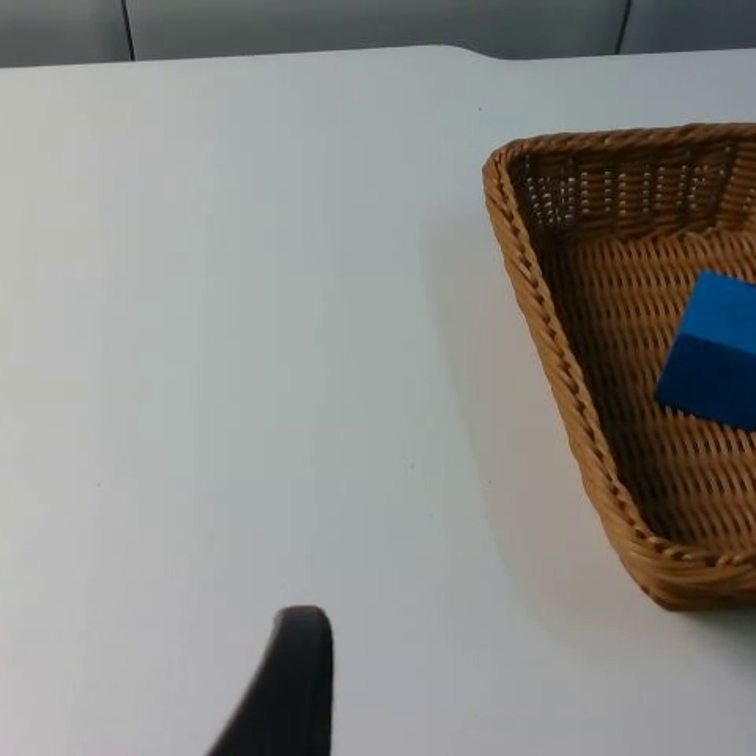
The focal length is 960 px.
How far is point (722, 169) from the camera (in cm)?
58.8
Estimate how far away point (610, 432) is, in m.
0.504
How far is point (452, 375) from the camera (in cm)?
54.6
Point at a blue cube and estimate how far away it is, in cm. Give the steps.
Location: (733, 347)
Edge pixels: (707, 418), (755, 285)
Size in pixels = √((755 - 707)² + (418 - 285)²) = 141 px
Physical size ≈ 7.1 cm
Distance from the camera = focal length · physical size / size in pixels = 960 · 7.1 / 141 = 48.3 cm
